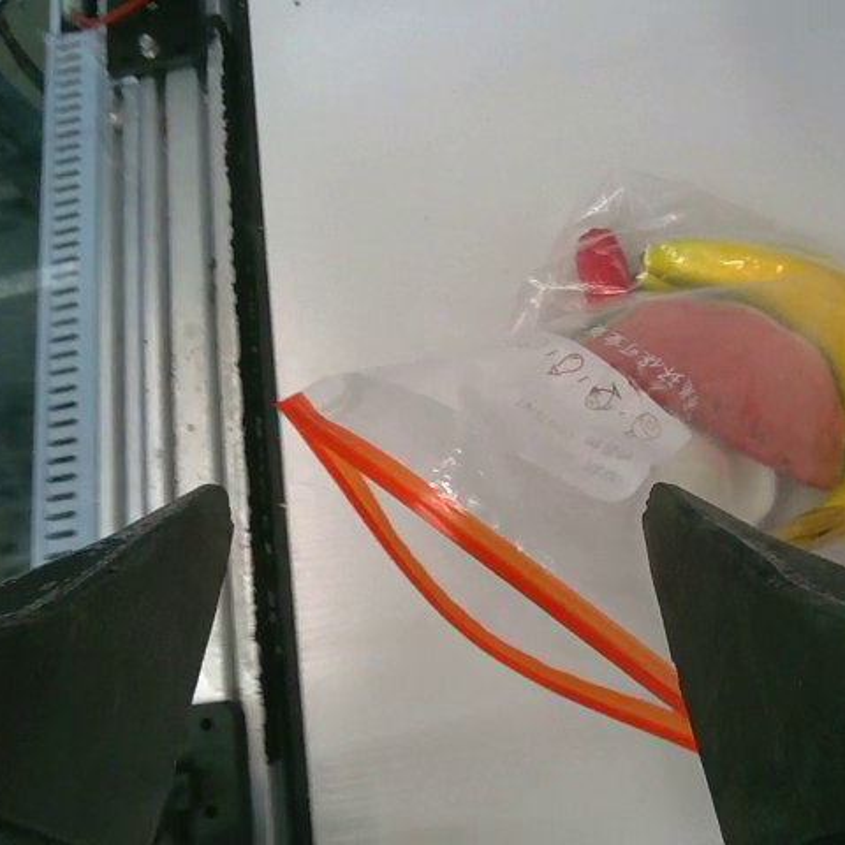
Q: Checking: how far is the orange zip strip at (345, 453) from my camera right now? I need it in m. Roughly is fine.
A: Around 0.26 metres.
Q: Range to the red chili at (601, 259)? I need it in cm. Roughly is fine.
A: Around 37 centimetres.
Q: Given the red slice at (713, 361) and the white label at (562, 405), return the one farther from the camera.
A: The red slice.
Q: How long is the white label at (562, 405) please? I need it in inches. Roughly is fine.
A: Around 3 inches.
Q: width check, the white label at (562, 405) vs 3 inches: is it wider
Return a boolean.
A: False
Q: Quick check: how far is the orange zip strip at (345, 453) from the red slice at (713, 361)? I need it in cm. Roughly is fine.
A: Around 17 centimetres.
